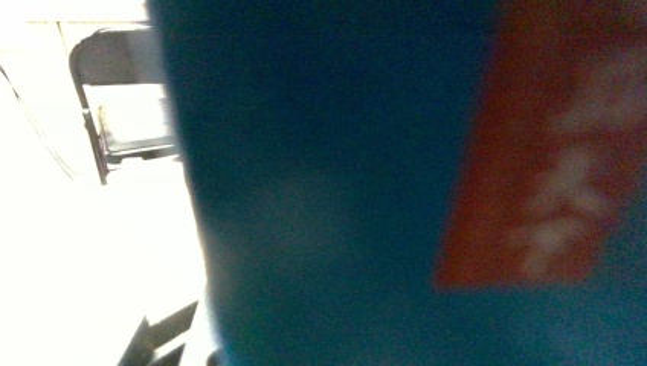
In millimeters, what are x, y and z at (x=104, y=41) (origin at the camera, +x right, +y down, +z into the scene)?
(-558, -360, 835)

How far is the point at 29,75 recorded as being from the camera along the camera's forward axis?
3.882 feet

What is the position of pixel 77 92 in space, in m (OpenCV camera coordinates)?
(-0.689, -0.254, 0.917)

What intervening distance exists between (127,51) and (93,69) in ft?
0.337

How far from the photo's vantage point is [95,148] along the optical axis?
1.011m

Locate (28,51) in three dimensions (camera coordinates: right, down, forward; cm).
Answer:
(-103.6, -46.4, 115.4)

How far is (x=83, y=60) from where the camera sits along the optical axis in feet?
2.777

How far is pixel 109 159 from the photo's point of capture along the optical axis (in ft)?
3.298

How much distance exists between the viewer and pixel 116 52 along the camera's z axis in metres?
0.864

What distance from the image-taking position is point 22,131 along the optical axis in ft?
4.044

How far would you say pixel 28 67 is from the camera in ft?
3.845

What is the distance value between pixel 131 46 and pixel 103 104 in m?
0.490

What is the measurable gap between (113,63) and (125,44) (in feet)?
0.213

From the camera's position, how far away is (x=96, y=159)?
1.005 meters

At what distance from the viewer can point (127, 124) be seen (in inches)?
44.51
